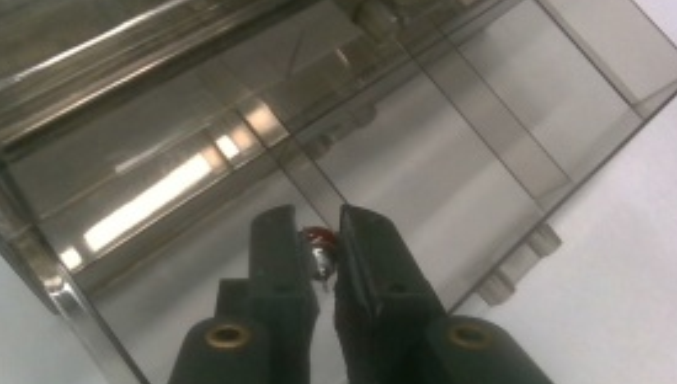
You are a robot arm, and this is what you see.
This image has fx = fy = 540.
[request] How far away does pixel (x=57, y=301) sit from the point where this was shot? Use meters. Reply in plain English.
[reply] Pixel (x=57, y=301) lies at roughly 0.160 m from the camera.
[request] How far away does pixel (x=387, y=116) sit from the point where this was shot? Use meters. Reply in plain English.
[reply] Pixel (x=387, y=116) lies at roughly 0.236 m from the camera.
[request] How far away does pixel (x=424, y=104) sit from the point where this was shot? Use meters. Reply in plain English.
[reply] Pixel (x=424, y=104) lies at roughly 0.246 m from the camera.
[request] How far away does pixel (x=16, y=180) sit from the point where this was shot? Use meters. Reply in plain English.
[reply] Pixel (x=16, y=180) lies at roughly 0.088 m from the camera.
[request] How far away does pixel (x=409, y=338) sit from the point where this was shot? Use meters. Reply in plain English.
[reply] Pixel (x=409, y=338) lies at roughly 0.078 m from the camera.
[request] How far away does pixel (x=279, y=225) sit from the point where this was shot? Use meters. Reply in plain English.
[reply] Pixel (x=279, y=225) lies at roughly 0.096 m from the camera.
